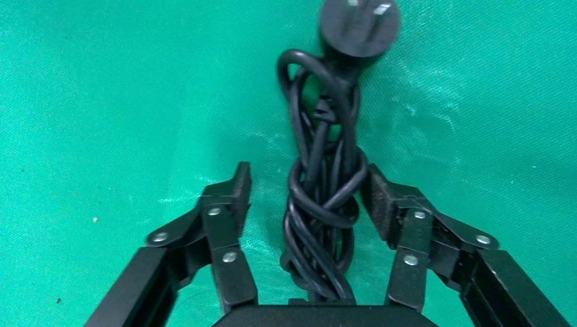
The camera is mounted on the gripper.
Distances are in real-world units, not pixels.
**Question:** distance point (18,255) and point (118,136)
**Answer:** About 11.5 cm, straight-line.

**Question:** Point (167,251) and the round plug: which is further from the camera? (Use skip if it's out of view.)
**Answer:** The round plug sits farther back.

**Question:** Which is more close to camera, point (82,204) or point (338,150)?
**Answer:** Point (338,150) is in front.

